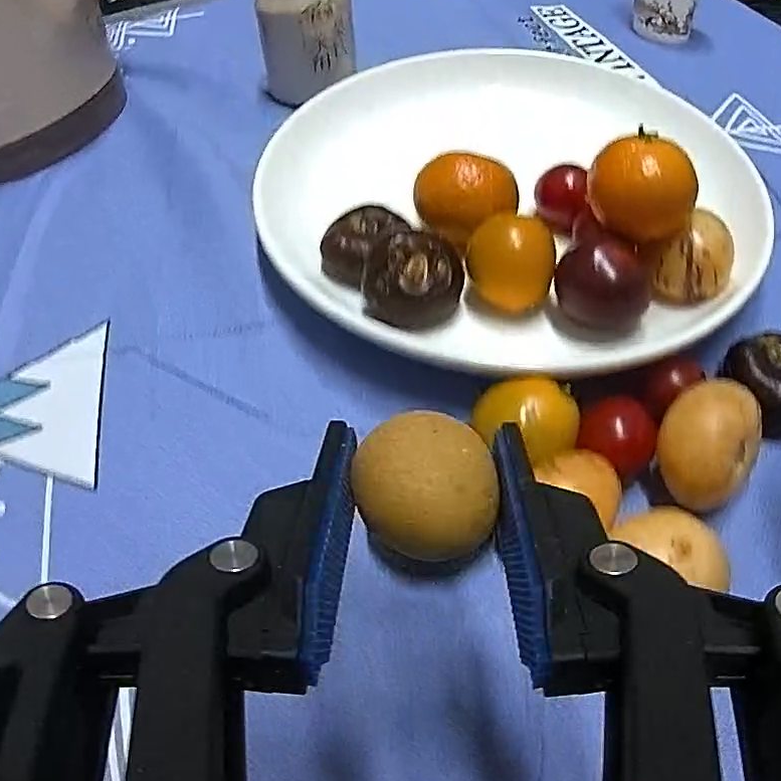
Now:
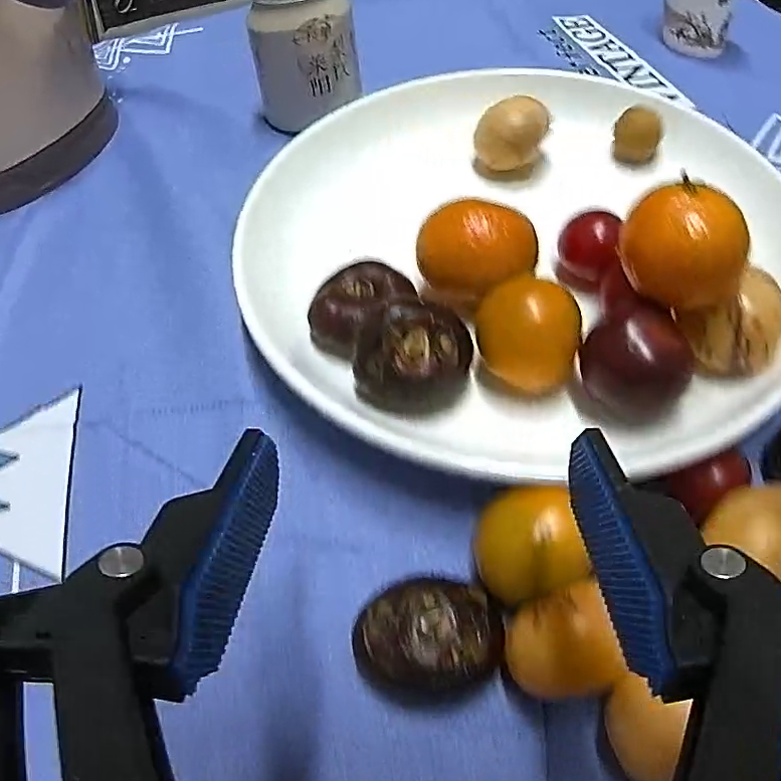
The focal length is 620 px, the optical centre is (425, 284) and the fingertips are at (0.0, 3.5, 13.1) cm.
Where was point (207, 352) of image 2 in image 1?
[226, 285]
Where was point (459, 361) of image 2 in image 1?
[452, 282]
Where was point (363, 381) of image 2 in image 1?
[371, 298]
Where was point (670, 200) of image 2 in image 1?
[629, 147]
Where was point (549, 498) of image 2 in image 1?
[533, 386]
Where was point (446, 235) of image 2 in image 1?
[441, 179]
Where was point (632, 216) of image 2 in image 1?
[597, 161]
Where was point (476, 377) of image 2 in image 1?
[466, 297]
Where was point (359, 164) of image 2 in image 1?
[362, 125]
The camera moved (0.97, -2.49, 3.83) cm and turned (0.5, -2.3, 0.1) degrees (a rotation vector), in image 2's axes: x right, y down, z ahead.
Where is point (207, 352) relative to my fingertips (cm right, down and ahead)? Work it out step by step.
Same point in image 1: (226, 285)
Lens distortion: small
Corrected for the turn = (226, 285) rotated by (-0.5, 2.3, -0.1) degrees = (253, 291)
Shift in y = 291 − 352 = -61 px
Pixels from centre = 291 − 284 = 7 px
Depth = (focal length × move down − pixels from centre × move ahead) ÷ shift = (620 × (-2.49) − 7 × 3.83) ÷ (-61) = (-1543.8 − 26.81) ÷ (-61) = -1570.61 ÷ (-61) = 25.7 cm
Right of the camera ≈ -9.5 cm
Down from the camera ≈ 3.0 cm
Offset = (right, down, depth) − fingertips = (-9.5, 3.0, 25.7) − (0.0, 3.5, 13.1) = (-9.5, -0.5, 12.6) cm
Would the fingertips close on that exact spot? no
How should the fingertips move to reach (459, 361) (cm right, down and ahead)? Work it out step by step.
Same point in image 1: (452, 282)
Lens distortion: small
Corrected for the turn = (452, 282) rotated by (-0.5, 2.3, -0.1) degrees = (477, 287)
Shift in y = 287 − 361 = -74 px
Pixels from centre = 287 − 284 = 3 px
Depth = (focal length × move down − pixels from centre × move ahead) ÷ shift = (620 × (-2.49) − 3 × 3.83) ÷ (-74) = (-1543.8 − 11.49) ÷ (-74) = -1555.29 ÷ (-74) = 21.0 cm
Right of the camera = (x − centre x) × depth ÷ focal length = (459 − 425) × 21.0 ÷ 620 = 1.2 cm
Down from the camera = (y − centre y) × depth ÷ focal length = (361 − 284) × 21.0 ÷ 620 = 2.6 cm
Offset = (right, down, depth) − fingertips = (1.2, 2.6, 21.0) − (0.0, 3.5, 13.1) = (1.2, -0.9, 7.9) cm
Would the fingertips close on that exact spot? no
